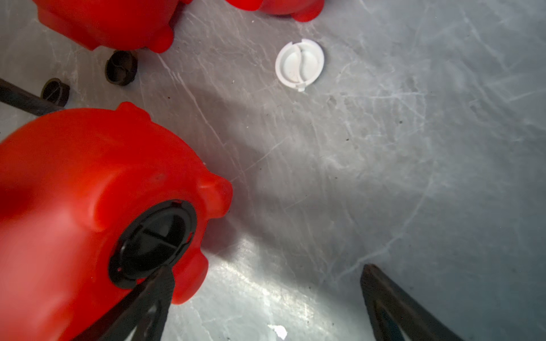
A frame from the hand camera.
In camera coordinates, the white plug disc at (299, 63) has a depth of 15 centimeters.
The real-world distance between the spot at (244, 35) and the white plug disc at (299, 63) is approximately 6 centimeters.
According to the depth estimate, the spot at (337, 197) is 13 centimeters from the camera.
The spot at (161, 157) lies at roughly 9 centimeters from the camera.
